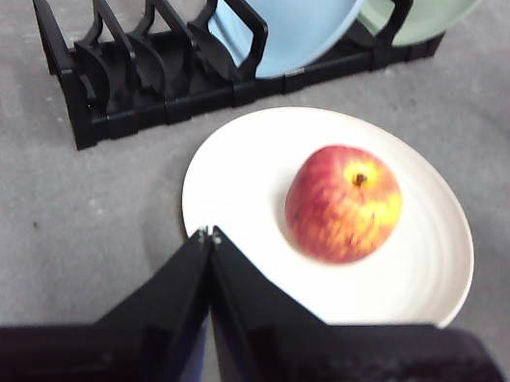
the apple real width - 68 mm
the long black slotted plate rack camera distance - 399 mm
